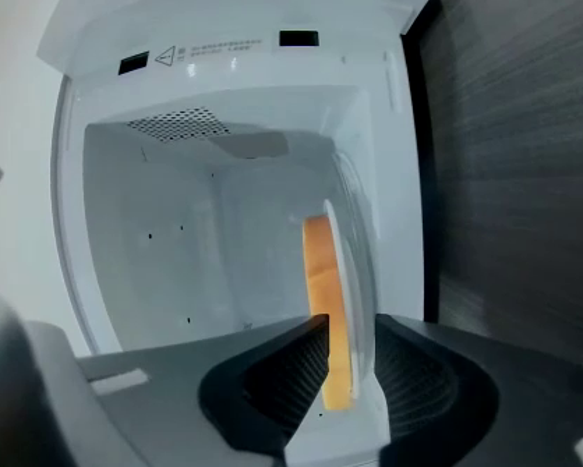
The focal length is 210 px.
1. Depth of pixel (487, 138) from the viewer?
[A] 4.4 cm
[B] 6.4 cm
[B] 6.4 cm
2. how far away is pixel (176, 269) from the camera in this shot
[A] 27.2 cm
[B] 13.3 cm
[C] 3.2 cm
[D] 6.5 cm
[A] 27.2 cm
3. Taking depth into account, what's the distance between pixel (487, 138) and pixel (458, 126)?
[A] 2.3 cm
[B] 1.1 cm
[A] 2.3 cm
